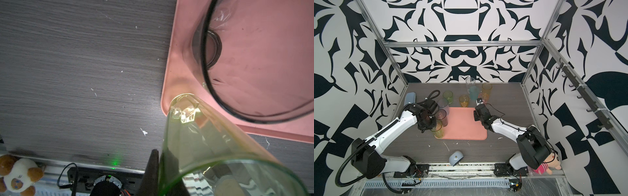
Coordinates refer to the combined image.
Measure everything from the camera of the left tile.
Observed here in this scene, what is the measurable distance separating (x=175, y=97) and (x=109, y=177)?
0.793 feet

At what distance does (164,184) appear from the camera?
0.200 ft

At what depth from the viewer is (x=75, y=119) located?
0.230 m

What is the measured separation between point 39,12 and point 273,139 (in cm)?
48.8

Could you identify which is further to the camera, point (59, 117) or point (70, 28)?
point (59, 117)

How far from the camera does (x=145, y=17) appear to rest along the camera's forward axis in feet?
0.568

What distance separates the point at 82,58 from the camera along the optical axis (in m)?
0.193

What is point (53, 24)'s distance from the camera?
7.00 inches

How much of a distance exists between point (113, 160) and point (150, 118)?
140mm

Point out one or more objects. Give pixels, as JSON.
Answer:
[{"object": "tall yellow-green see-through tumbler", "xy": [204, 135]}]

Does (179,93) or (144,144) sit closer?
(179,93)

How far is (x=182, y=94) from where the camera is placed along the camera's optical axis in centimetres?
21.1

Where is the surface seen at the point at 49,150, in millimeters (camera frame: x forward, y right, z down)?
(255, -260, 124)

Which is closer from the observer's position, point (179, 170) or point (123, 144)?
point (179, 170)

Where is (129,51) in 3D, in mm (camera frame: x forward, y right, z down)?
(188, -54, -67)

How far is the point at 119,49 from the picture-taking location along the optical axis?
0.188 metres

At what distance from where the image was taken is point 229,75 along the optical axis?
0.196 m

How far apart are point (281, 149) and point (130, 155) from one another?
0.338 metres
